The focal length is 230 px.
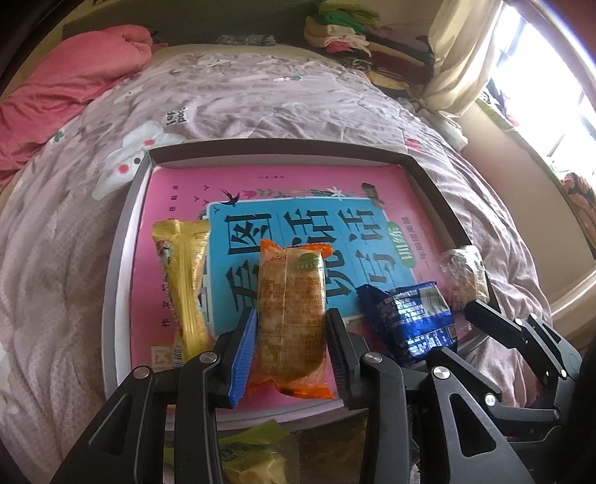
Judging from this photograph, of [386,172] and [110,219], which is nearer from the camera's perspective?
[110,219]

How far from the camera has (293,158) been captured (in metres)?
0.225

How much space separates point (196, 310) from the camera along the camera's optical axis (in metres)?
0.110

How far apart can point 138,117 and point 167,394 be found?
0.381 m

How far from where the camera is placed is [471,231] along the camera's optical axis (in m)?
0.247

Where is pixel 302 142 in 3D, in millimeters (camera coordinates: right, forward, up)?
(9, 216, 116)

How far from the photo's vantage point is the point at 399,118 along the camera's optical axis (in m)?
0.455

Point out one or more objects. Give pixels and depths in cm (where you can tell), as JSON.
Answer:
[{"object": "orange snack pack", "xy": [291, 305], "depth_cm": 12.4}, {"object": "yellow snack bar", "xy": [184, 283], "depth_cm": 11.4}, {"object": "clear cookie bag", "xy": [462, 276]}, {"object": "shallow box", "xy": [119, 238], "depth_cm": 12.6}, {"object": "blue snack pack", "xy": [410, 320], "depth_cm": 13.5}]

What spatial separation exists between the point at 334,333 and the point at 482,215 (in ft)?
1.089

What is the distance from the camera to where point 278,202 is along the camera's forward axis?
0.199 m

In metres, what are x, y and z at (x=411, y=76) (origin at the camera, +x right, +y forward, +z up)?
(0.878, 1.144, 1.325)

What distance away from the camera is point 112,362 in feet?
0.290

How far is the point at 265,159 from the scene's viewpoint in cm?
21.8

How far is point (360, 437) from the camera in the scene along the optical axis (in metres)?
0.088

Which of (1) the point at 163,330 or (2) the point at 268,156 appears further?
(2) the point at 268,156

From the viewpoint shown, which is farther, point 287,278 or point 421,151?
point 421,151

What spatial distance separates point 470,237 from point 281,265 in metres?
0.268

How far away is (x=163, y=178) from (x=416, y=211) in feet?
0.869
